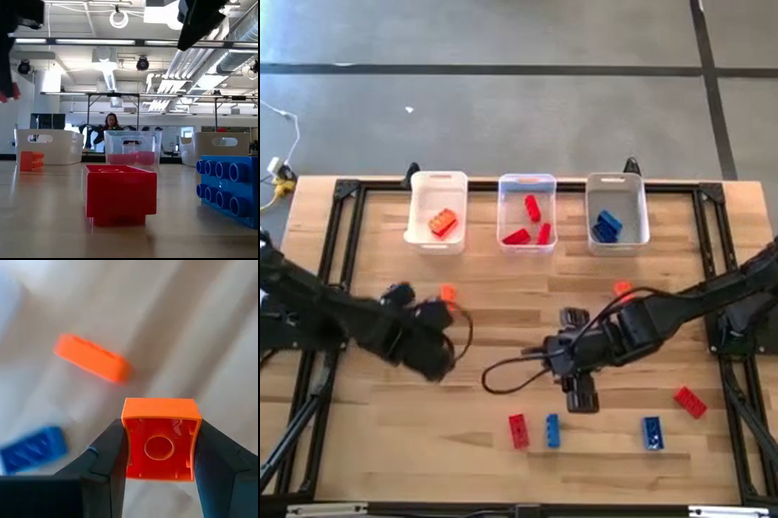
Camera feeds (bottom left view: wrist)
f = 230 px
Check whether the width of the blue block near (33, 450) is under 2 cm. No
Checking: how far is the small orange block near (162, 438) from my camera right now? 9.5 cm
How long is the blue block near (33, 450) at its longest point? 6.8 cm
